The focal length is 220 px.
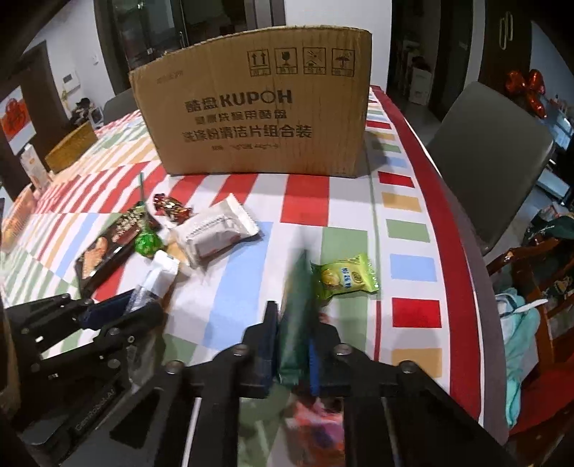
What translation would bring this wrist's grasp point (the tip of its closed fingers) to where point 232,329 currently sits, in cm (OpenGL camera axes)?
(-4.0, -1.9, -0.9)

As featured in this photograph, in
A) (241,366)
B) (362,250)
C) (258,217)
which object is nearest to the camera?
(241,366)

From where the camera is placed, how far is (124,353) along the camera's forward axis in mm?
85

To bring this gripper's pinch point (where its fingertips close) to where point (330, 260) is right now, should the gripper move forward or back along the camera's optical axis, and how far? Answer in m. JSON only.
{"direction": "forward", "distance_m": 0.035}

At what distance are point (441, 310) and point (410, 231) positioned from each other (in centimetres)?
7.4

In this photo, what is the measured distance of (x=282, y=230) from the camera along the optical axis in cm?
18.4

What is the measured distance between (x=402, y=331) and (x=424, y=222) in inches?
4.20

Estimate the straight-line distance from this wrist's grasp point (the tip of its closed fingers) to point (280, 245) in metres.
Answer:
0.06

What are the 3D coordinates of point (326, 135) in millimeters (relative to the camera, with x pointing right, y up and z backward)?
(32, 100, -177)

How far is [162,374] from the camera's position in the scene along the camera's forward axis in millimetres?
60

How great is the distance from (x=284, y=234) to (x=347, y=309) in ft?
0.26

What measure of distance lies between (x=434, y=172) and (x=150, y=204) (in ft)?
1.15

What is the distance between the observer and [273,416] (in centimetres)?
10.4

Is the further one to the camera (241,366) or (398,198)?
(398,198)

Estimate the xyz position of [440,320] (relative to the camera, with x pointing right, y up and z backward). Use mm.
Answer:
(109, -53, -128)

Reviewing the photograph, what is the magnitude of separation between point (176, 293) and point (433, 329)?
19.5cm

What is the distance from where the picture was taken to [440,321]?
0.13 m

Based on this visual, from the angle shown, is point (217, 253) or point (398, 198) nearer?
point (217, 253)

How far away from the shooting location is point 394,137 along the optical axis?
272 millimetres

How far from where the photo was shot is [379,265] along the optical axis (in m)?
0.16

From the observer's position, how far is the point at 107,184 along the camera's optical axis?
27.5 centimetres

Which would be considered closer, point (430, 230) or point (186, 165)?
point (430, 230)

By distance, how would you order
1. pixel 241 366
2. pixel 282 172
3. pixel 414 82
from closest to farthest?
pixel 241 366, pixel 282 172, pixel 414 82

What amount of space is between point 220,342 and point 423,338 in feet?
0.46

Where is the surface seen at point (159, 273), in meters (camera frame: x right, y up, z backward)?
(-0.097, -0.019, -0.143)

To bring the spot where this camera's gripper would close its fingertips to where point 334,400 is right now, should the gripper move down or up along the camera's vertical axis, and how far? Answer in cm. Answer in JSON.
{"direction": "down", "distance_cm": 5.4}

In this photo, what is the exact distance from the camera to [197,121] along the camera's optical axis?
179 millimetres
